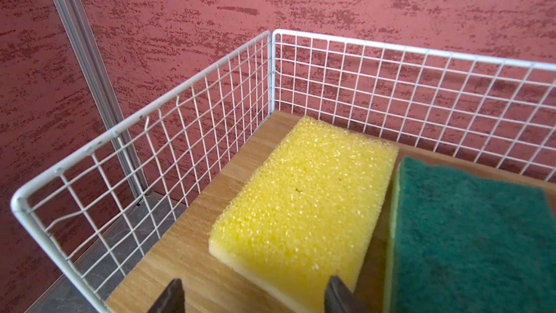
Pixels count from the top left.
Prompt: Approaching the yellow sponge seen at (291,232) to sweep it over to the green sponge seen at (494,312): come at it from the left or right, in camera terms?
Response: Left

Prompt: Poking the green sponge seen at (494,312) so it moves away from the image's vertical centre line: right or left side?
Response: Left

